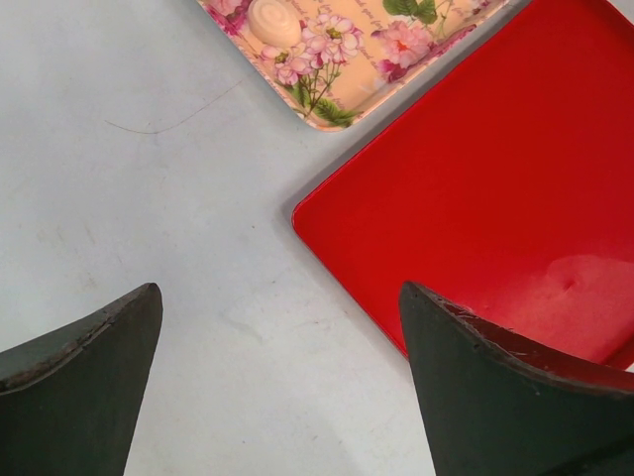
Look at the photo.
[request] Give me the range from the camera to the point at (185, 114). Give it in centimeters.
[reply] Roughly 27.8 cm from the viewpoint.
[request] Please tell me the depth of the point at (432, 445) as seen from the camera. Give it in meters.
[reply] I'd estimate 0.120 m.
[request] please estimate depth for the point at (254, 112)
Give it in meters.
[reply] That's 0.280 m.
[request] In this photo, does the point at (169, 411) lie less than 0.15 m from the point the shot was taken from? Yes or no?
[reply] No.
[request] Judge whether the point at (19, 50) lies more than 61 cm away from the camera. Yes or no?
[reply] No.
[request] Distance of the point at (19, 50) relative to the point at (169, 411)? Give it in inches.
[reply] Around 10.5 in, point to point.
